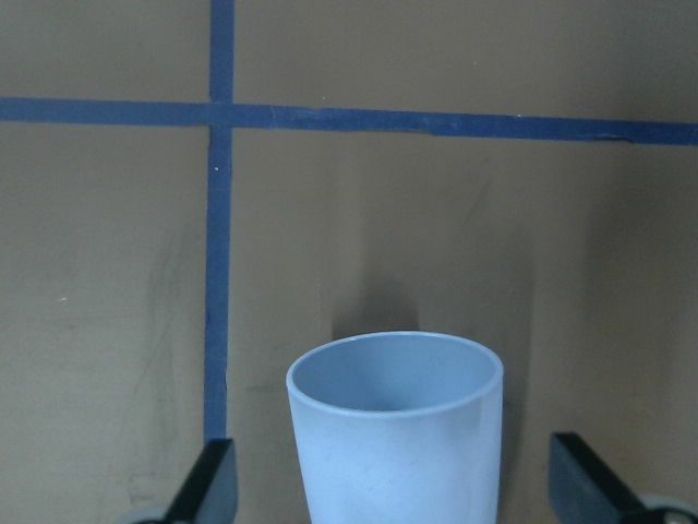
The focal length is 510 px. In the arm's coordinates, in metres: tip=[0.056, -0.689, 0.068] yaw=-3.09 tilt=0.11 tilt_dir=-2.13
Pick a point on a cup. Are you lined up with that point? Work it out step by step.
Cup: at (395, 438)
Where the gripper would land: (388, 446)
Gap right in the picture ≈ 0.001 m
Gap up in the picture ≈ 0.005 m
Picture right, in the arm's axes = (cos(yaw), sin(yaw)) = (cos(-3.09), sin(-3.09)) = (-0.999, -0.052)
Picture up, in the arm's axes = (-sin(yaw), cos(yaw)) = (0.052, -0.999)
Move = gap right · picture right + gap up · picture up = 0.001 · (-0.999, -0.052) + 0.005 · (0.052, -0.999) = (-0.001, -0.005) m
Target = tip + move = (0.056, -0.689) + (-0.001, -0.005) = (0.055, -0.694) m
Length of the move = √((-0.001)² + (-0.005)²) = 0.005 m
Lined up (within 0.02 m)? 0.005 < 0.02, so yes
